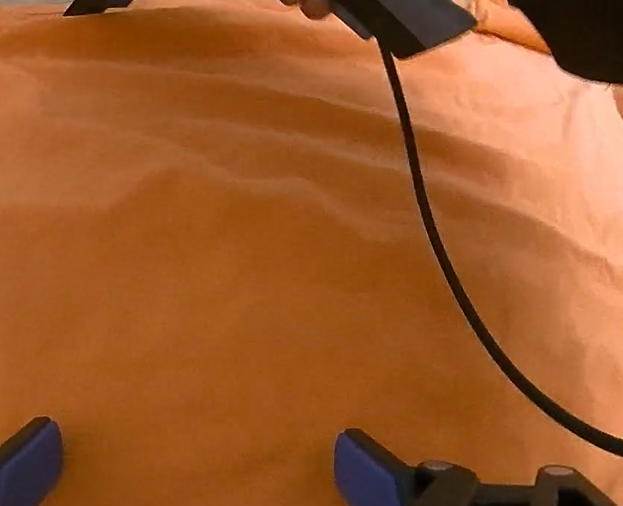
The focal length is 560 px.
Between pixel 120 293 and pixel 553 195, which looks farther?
pixel 553 195

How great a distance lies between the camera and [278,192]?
0.770 feet

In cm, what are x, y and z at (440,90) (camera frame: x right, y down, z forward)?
(8.8, -10.7, 35.2)

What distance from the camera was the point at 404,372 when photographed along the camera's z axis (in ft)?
0.65

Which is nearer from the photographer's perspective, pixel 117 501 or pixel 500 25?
pixel 117 501

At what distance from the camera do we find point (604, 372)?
0.754 feet

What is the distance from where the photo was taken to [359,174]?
260 millimetres

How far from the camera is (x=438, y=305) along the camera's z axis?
8.84 inches

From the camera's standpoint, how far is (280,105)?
280mm

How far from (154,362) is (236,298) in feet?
0.13

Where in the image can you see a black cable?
(427,221)

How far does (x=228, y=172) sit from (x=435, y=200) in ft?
0.33

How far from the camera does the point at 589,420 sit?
210 mm

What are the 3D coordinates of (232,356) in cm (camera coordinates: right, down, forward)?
(-2.6, 3.4, 18.3)

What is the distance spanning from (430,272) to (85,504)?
0.16m

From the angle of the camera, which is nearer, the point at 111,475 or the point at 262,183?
the point at 111,475

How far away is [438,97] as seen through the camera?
13.55 inches

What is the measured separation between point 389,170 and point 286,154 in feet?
0.17
